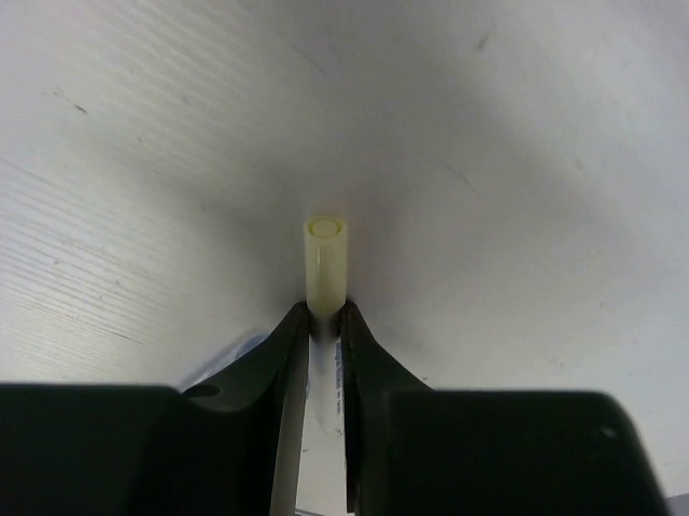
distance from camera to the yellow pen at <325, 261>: 5 inches
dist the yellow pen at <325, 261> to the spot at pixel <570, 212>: 3 inches
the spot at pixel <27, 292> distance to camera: 6 inches
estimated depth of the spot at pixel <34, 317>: 6 inches
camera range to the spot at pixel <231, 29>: 3 inches
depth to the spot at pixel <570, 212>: 4 inches
